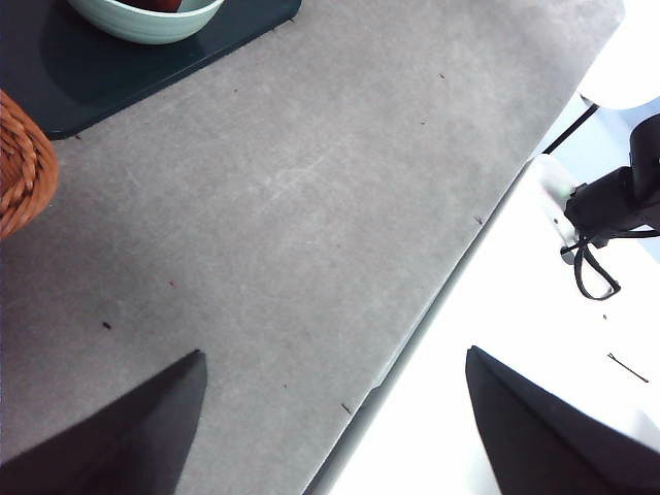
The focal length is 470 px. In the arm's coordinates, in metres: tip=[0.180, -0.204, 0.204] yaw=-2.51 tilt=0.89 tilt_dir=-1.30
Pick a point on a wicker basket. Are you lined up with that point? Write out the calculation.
Wicker basket: at (28, 160)
Where the gripper would land if lowered straight down: (218, 427)
Error right in the picture ~ -0.112 m
Error up in the picture ~ 0.107 m
Picture right, in the arm's axes = (cos(yaw), sin(yaw)) = (cos(-2.51), sin(-2.51)) = (-0.807, -0.590)
Picture up, in the arm's axes = (-sin(yaw), cos(yaw)) = (0.590, -0.807)
Move = error right * picture right + error up * picture up = -0.112 * (-0.807, -0.590) + 0.107 * (0.590, -0.807) = (0.154, -0.020) m
New position = tip + move = (0.180, -0.204) + (0.154, -0.020) = (0.334, -0.224) m
Distance to move = sqrt(0.154**2 + (-0.020)**2) = 0.155 m
Lined up (within 0.02 m)? 0.155 >= 0.02, so no
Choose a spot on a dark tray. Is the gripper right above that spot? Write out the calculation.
Dark tray: at (72, 74)
Where the gripper would land if lowered straight down: (218, 427)
Error right in the picture ~ -0.119 m
Error up in the picture ~ 0.208 m
Picture right, in the arm's axes = (cos(yaw), sin(yaw)) = (cos(-2.51), sin(-2.51)) = (-0.807, -0.590)
Picture up, in the arm's axes = (-sin(yaw), cos(yaw)) = (0.590, -0.807)
Move = error right * picture right + error up * picture up = -0.119 * (-0.807, -0.590) + 0.208 * (0.590, -0.807) = (0.219, -0.098) m
New position = tip + move = (0.180, -0.204) + (0.219, -0.098) = (0.399, -0.302) m
Distance to move = sqrt(0.219**2 + (-0.098)**2) = 0.240 m
Lined up (within 0.02 m)? 0.240 >= 0.02, so no
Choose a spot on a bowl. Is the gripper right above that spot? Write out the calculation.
Bowl: at (129, 23)
Where the gripper would land if lowered straight down: (218, 427)
Error right in the picture ~ -0.089 m
Error up in the picture ~ 0.226 m
Picture right, in the arm's axes = (cos(yaw), sin(yaw)) = (cos(-2.51), sin(-2.51)) = (-0.807, -0.590)
Picture up, in the arm's axes = (-sin(yaw), cos(yaw)) = (0.590, -0.807)
Move = error right * picture right + error up * picture up = -0.089 * (-0.807, -0.590) + 0.226 * (0.590, -0.807) = (0.205, -0.130) m
New position = tip + move = (0.180, -0.204) + (0.205, -0.130) = (0.385, -0.334) m
Distance to move = sqrt(0.205**2 + (-0.130)**2) = 0.243 m
Lined up (within 0.02 m)? 0.243 >= 0.02, so no
